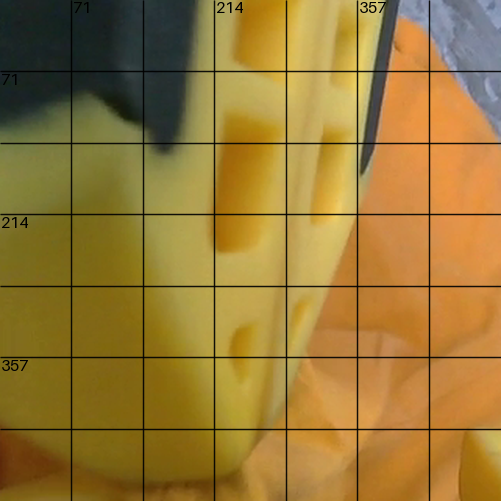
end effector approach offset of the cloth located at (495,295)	227 millimeters.
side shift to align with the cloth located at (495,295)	Right 96 millimeters.
